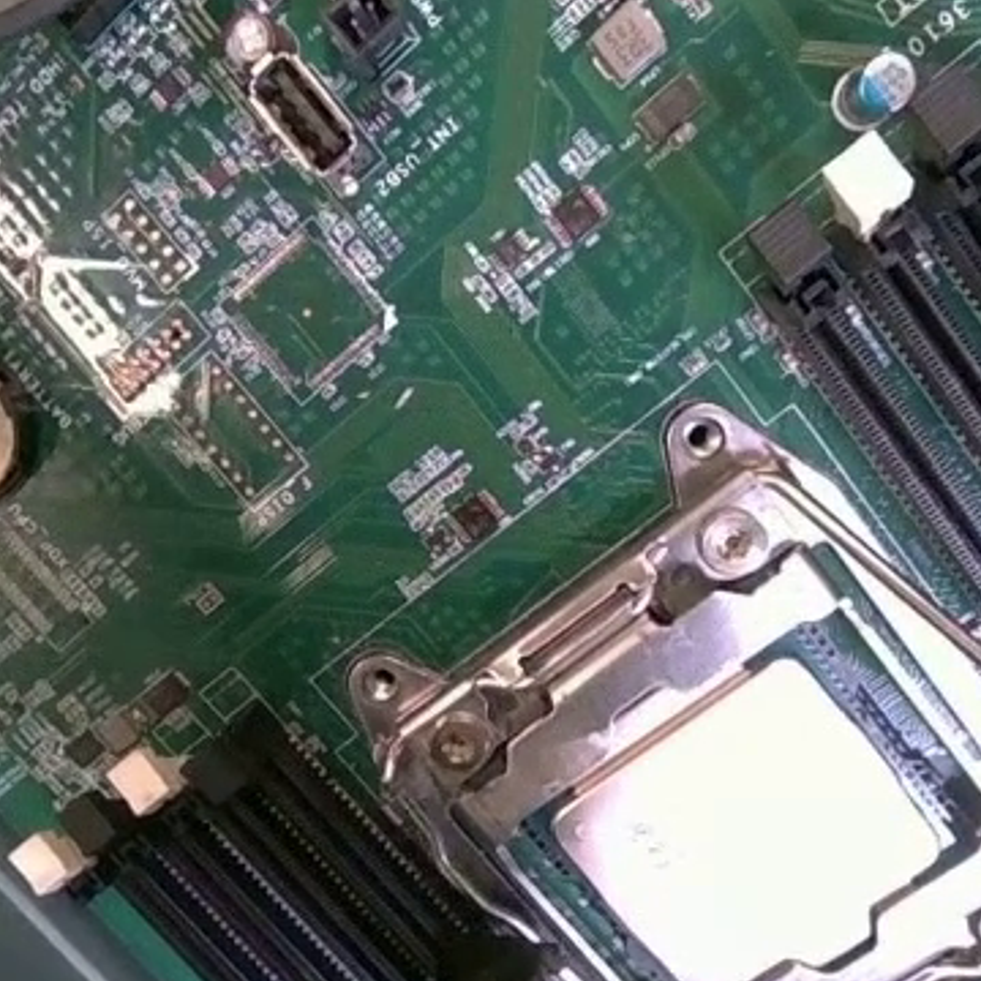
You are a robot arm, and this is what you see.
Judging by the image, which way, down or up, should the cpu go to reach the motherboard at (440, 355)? up
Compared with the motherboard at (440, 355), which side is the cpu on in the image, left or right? right
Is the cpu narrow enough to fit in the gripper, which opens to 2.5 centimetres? no
